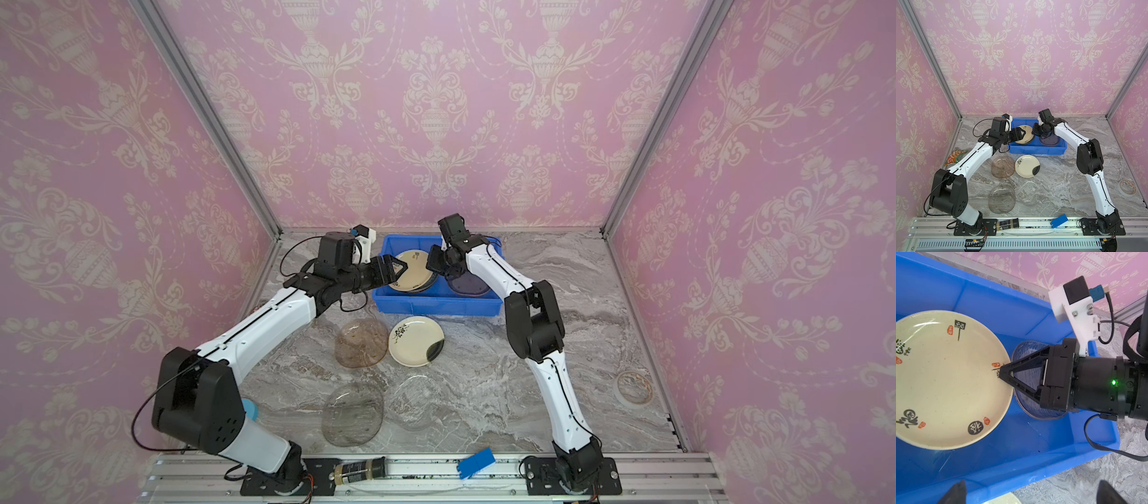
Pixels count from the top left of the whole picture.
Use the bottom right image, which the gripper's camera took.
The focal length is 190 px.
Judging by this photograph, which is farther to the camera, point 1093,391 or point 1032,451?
point 1032,451

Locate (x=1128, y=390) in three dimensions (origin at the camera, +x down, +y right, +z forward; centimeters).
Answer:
(1.1, 9.8, 17.2)

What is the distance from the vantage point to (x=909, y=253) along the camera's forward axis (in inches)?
8.16

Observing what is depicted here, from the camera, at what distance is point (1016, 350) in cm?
34.2

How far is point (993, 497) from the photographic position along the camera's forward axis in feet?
0.60

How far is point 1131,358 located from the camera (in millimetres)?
182

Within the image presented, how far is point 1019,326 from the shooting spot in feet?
1.17

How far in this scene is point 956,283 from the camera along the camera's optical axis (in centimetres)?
24.3

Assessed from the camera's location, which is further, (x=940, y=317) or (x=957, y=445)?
(x=940, y=317)

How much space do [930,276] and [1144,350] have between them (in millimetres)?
237

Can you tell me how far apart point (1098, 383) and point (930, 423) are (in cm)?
18.2

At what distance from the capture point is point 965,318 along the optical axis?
254mm

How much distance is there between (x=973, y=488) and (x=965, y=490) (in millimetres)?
104

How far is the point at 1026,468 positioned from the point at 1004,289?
8.84 inches

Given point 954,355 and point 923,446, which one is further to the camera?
point 954,355

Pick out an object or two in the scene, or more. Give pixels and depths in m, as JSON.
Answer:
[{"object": "cream plate", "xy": [937, 380], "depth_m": 0.236}]

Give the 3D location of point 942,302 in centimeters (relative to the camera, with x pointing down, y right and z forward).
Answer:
(-9.5, -10.7, 26.8)

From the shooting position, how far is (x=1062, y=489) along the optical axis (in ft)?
1.15
